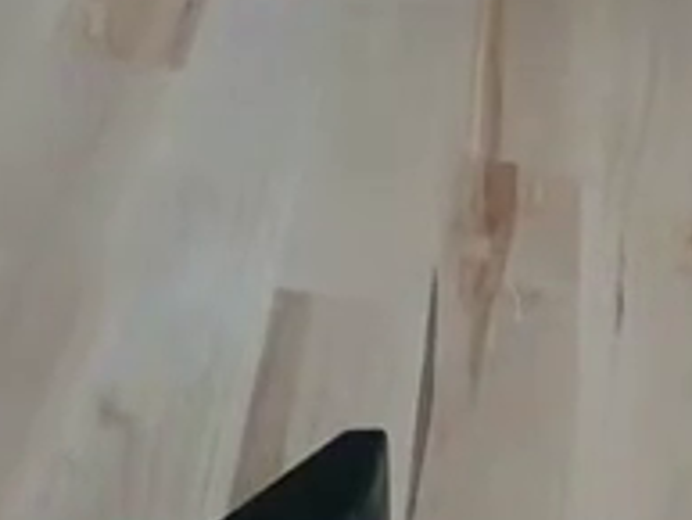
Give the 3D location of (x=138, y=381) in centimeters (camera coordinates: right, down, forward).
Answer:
(-5.1, 3.1, 30.4)

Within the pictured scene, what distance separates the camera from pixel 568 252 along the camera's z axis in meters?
0.344

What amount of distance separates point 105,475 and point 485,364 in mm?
102

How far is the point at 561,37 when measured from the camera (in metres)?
0.409

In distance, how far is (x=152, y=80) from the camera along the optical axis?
37.6 centimetres

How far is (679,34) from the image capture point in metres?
0.417

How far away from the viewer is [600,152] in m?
0.374

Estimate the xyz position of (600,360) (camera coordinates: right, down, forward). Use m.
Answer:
(0.072, 0.028, 0.320)

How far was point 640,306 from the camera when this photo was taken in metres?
0.334

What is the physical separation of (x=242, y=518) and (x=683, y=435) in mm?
241

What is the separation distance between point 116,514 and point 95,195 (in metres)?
0.102

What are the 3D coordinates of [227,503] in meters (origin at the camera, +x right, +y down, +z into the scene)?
(-0.027, 0.058, 0.284)

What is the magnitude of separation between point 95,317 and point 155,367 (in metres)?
0.023

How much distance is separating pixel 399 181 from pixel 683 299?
3.65 inches

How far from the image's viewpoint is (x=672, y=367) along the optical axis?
1.049ft

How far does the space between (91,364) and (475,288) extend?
0.106 m

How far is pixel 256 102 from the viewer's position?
0.375m

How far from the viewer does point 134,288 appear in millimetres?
324
